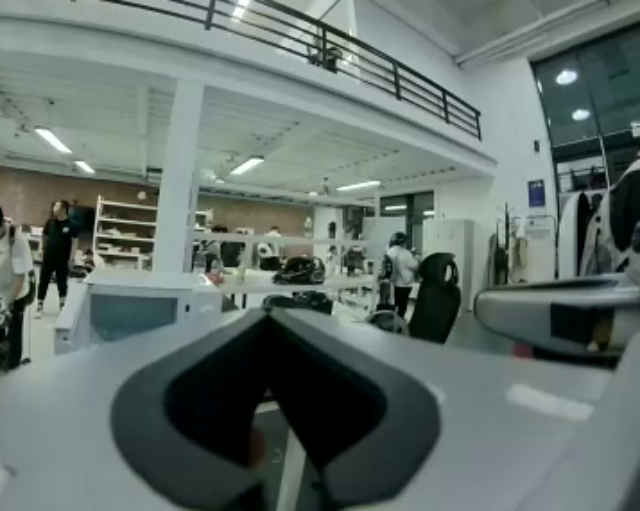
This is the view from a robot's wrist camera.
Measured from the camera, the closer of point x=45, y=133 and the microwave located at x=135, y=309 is the microwave located at x=135, y=309.
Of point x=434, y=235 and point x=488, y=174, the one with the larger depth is point x=434, y=235.
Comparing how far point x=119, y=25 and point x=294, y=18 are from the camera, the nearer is point x=119, y=25.
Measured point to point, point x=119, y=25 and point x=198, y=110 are 0.9 meters apart.
